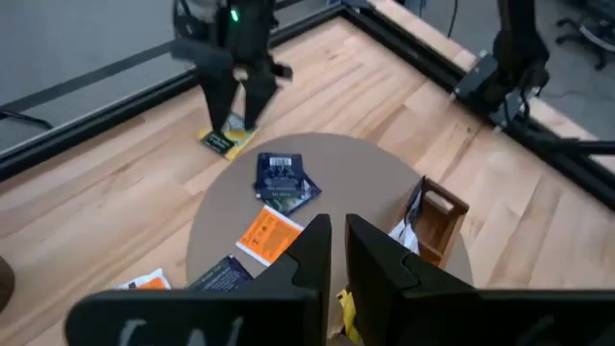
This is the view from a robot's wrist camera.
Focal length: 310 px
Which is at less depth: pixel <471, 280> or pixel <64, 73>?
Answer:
pixel <471, 280>
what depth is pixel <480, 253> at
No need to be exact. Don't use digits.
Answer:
four hundred fifty-five millimetres
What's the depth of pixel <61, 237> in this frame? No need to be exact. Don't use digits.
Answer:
three hundred forty-one millimetres
